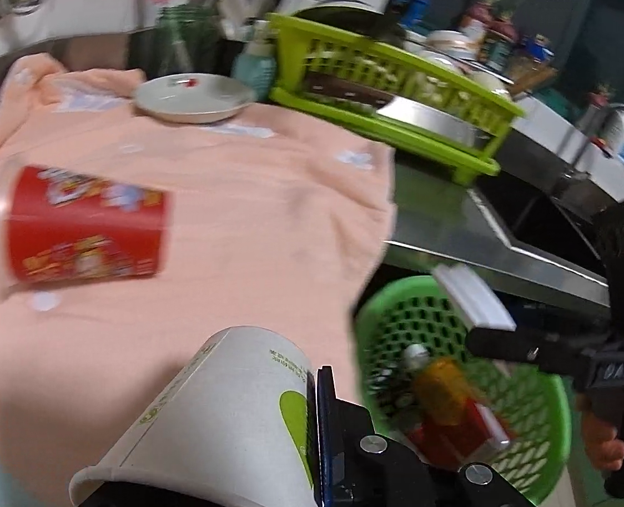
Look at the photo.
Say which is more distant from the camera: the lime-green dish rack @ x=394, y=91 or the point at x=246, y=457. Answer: lime-green dish rack @ x=394, y=91
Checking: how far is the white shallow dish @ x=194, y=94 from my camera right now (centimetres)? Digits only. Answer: 49.3
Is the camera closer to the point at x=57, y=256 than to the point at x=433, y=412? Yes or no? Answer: Yes.
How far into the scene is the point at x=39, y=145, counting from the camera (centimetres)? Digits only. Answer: 30.6
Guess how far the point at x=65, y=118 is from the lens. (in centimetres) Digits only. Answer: 37.5
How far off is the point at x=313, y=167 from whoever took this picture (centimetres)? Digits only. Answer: 37.5
